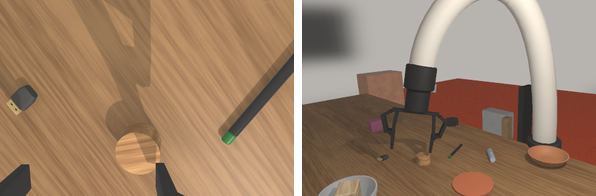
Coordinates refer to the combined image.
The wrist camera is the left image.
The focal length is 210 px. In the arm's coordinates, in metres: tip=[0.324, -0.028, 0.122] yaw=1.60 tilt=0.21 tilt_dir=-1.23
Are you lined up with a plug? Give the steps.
Plug: at (22, 99)
Where the gripper would land: (110, 147)
Offset right in the picture ≈ -0.076 m
Offset up in the picture ≈ 0.044 m
Picture right, in the arm's axes = (cos(yaw), sin(yaw)) = (cos(1.60), sin(1.60)) = (-0.029, 1.000)
Picture up, in the arm's axes = (-sin(yaw), cos(yaw)) = (-1.000, -0.029)
Move = offset right × picture right + offset up × picture up = -0.076 × (-0.029, 1.000) + 0.044 × (-1.000, -0.029) = (-0.042, -0.077) m
New position = tip + move = (0.324, -0.028) + (-0.042, -0.077) = (0.282, -0.105) m
Distance to move = √((-0.042)² + (-0.077)²) = 0.088 m
Lined up (within 0.02 m)? 0.088 ≥ 0.02, so no
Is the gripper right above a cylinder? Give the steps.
Cylinder: at (139, 148)
Where the gripper would land: (110, 147)
Offset right in the picture ≈ 0.029 m
Offset up in the picture ≈ 0.012 m
Picture right, in the arm's axes = (cos(yaw), sin(yaw)) = (cos(1.60), sin(1.60)) = (-0.029, 1.000)
Picture up, in the arm's axes = (-sin(yaw), cos(yaw)) = (-1.000, -0.029)
Move = offset right × picture right + offset up × picture up = 0.029 × (-0.029, 1.000) + 0.012 × (-1.000, -0.029) = (-0.013, 0.029) m
New position = tip + move = (0.324, -0.028) + (-0.013, 0.029) = (0.311, 0.001) m
Distance to move = √((-0.013)² + 0.029²) = 0.032 m
Lined up (within 0.02 m)? 0.032 ≥ 0.02, so no
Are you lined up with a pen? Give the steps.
Pen: at (260, 101)
Where the gripper would land: (110, 147)
Offset right in the picture ≈ 0.113 m
Offset up in the picture ≈ 0.050 m
Picture right, in the arm's axes = (cos(yaw), sin(yaw)) = (cos(1.60), sin(1.60)) = (-0.029, 1.000)
Picture up, in the arm's axes = (-sin(yaw), cos(yaw)) = (-1.000, -0.029)
Move = offset right × picture right + offset up × picture up = 0.113 × (-0.029, 1.000) + 0.050 × (-1.000, -0.029) = (-0.053, 0.112) m
New position = tip + move = (0.324, -0.028) + (-0.053, 0.112) = (0.271, 0.084) m
Distance to move = √((-0.053)² + 0.112²) = 0.124 m
Lined up (within 0.02 m)? 0.124 ≥ 0.02, so no
